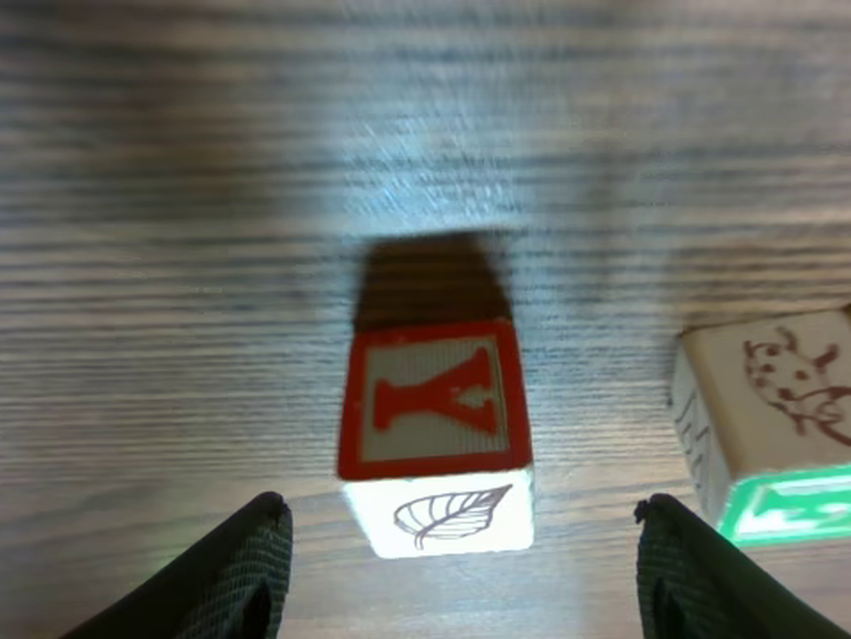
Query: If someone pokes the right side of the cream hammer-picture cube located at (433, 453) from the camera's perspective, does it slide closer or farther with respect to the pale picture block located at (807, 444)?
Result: farther
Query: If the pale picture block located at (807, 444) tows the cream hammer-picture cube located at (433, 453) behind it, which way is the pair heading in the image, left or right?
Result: right
